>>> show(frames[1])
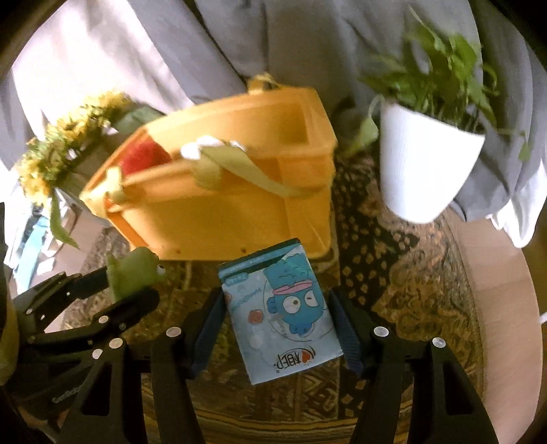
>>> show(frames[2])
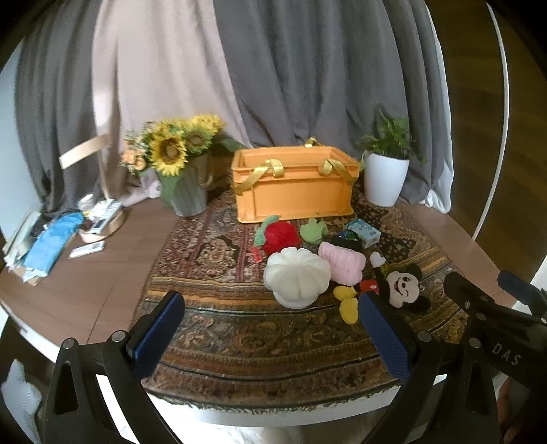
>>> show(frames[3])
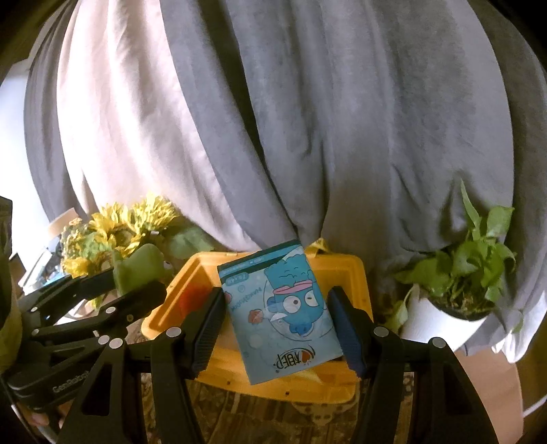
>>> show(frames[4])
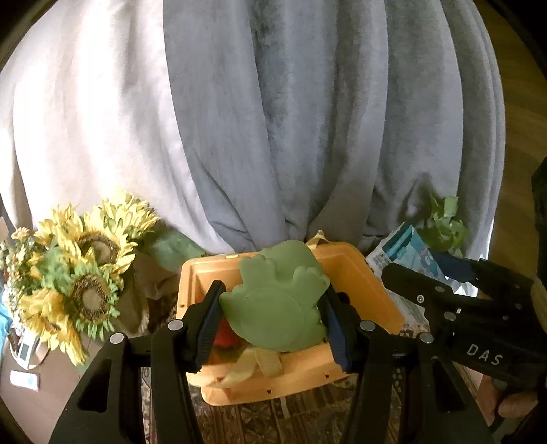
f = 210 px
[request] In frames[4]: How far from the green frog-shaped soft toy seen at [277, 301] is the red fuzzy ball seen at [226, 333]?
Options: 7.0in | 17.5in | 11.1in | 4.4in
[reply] 7.0in
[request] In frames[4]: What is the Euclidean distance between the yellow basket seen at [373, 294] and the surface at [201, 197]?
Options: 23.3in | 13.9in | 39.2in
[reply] 13.9in
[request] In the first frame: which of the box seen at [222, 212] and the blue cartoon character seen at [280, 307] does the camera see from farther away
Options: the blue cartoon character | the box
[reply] the box
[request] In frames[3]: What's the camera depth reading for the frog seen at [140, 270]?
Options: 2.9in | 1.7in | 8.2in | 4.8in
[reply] 4.8in
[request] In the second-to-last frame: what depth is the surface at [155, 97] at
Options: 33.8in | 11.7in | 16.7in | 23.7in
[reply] 11.7in
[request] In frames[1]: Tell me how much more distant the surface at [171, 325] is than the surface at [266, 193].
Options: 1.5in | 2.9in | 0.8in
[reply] 1.5in
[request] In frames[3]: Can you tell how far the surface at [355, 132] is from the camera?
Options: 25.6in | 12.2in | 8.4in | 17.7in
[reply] 8.4in
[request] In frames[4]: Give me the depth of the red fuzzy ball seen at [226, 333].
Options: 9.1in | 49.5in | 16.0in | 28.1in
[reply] 9.1in
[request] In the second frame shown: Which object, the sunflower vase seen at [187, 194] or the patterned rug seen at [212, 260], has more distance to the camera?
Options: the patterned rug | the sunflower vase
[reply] the sunflower vase
